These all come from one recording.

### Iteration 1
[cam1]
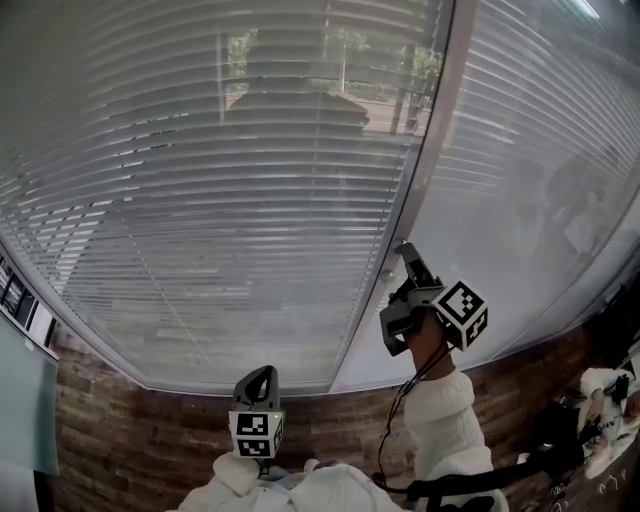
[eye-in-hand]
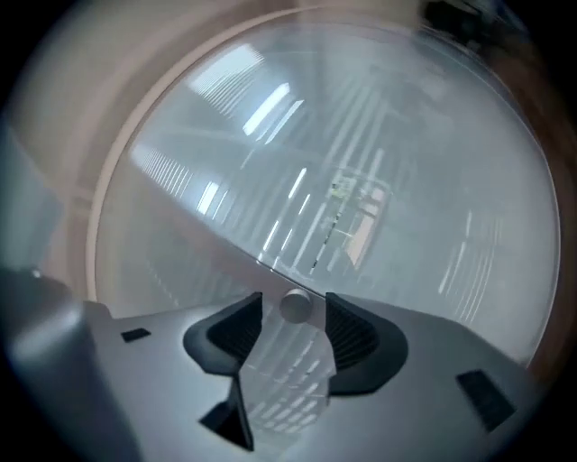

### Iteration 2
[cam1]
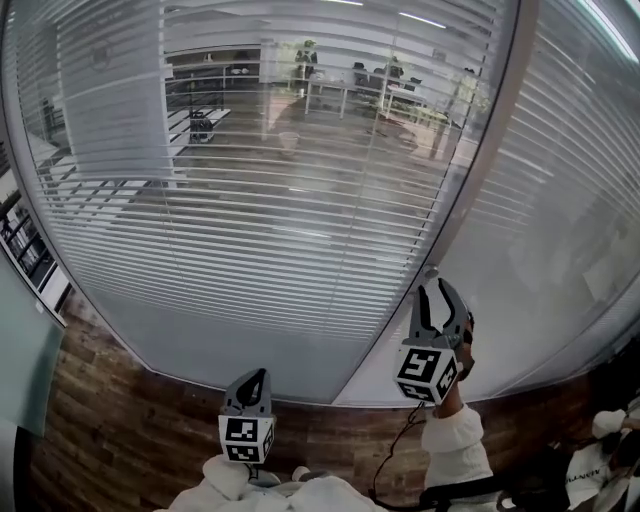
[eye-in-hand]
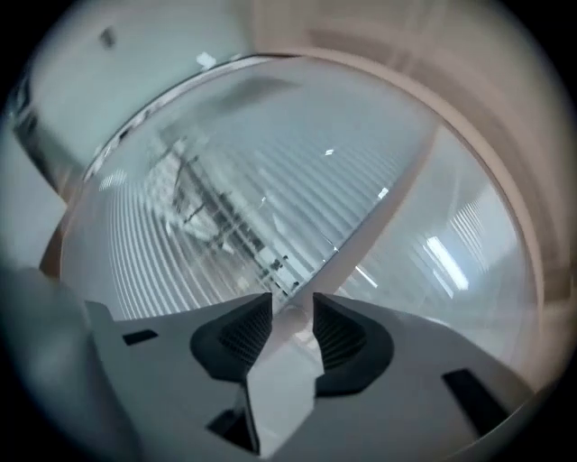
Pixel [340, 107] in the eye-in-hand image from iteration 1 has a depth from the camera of 0.174 m.
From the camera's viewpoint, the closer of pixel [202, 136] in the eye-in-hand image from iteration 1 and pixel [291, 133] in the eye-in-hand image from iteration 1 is pixel [291, 133] in the eye-in-hand image from iteration 1.
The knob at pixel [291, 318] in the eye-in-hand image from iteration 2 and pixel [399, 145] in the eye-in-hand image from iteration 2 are 0.493 m apart.
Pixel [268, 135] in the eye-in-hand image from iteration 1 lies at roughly 0.195 m from the camera.
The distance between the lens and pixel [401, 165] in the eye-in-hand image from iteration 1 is 0.143 m.
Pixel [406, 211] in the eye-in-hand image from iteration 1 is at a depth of 0.137 m.
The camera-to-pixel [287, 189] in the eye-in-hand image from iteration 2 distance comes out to 0.244 m.
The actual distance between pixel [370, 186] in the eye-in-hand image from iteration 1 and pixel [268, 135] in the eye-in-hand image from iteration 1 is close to 0.173 m.
